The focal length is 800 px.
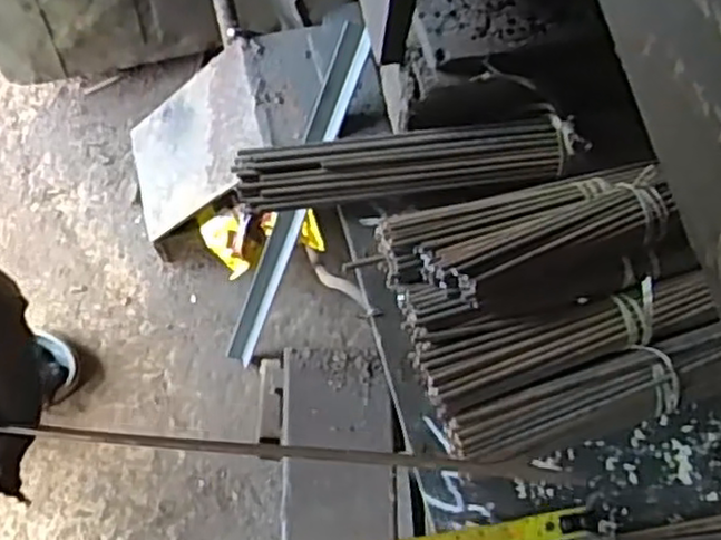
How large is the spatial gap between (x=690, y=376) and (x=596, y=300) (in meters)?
0.090

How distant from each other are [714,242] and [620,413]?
0.393m

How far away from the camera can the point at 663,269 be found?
636 mm

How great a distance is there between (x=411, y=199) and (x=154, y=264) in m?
0.501

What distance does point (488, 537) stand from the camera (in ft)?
1.071

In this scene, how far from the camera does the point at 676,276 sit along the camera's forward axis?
636 mm

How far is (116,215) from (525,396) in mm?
666

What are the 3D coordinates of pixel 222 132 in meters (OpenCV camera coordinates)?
(-0.151, -0.150, 0.876)

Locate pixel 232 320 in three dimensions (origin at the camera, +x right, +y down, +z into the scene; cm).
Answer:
(-16.0, 6.3, 100.2)

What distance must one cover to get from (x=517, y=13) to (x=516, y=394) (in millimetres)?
292

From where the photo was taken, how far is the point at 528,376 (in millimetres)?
587

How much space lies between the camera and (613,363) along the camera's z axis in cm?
59.6

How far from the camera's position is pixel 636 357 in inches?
23.59

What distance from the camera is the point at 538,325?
0.601 metres

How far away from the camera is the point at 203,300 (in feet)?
3.343

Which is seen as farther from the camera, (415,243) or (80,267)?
(80,267)

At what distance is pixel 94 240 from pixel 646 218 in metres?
0.710

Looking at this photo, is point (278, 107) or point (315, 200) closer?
point (315, 200)

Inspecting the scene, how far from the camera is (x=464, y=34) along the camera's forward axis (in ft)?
2.011

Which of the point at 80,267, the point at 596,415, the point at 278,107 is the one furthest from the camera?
the point at 80,267

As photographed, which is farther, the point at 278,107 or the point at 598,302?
the point at 278,107

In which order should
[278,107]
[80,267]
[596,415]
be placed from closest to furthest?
[596,415] → [278,107] → [80,267]

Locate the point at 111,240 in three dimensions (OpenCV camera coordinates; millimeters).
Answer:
(-324, -38, 1040)
